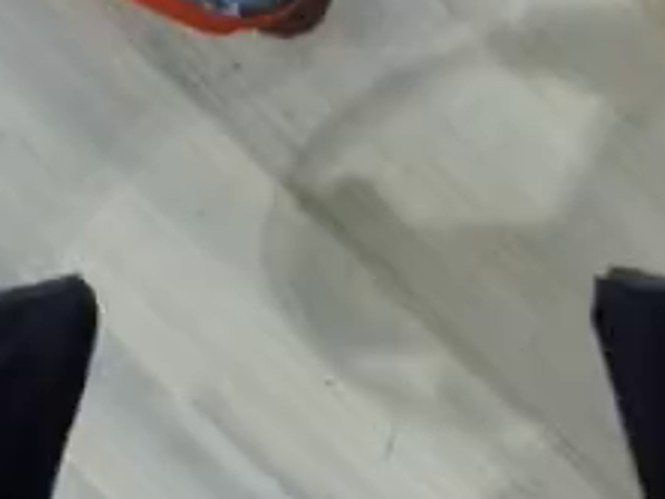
The camera is separated from pixel (398, 37) by 0.396 m.
The distance from the camera to pixel (410, 154) comes out to 0.405 m.
Pixel (434, 199) lies at a distance from pixel (398, 37) of about 0.061 m.
The depth at pixel (494, 479) is 0.428 m.
From the viewpoint of this photo, pixel (600, 235) is 0.401 m away.
From the lens, pixel (434, 199) is about 0.407 m away.
From the look of it, pixel (284, 455) is 0.437 m from the camera.
